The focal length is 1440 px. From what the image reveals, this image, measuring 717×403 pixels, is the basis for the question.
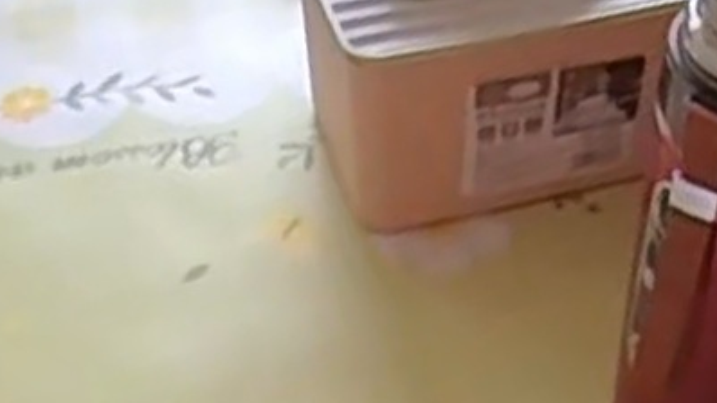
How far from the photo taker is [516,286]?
604mm

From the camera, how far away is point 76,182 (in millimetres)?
673

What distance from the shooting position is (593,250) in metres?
0.616

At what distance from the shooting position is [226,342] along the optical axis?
1.968 ft

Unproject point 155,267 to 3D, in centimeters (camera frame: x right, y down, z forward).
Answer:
(-8.7, 2.8, 63.2)

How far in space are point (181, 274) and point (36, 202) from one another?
83 mm

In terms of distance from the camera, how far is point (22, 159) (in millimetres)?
685

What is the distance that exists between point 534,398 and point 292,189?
15.9 centimetres

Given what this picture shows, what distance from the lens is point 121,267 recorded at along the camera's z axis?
63.2 cm

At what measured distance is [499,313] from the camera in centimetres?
59.6

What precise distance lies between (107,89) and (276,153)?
3.93 inches

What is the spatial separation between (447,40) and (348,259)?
108 millimetres

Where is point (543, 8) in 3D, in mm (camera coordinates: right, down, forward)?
(77, -81, 600)

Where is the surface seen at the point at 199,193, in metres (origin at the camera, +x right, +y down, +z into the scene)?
(-0.072, -0.004, 0.664)

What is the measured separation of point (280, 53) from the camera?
2.375 feet

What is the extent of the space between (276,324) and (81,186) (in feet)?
0.420

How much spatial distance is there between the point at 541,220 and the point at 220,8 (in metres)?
0.218

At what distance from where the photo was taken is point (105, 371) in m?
0.595
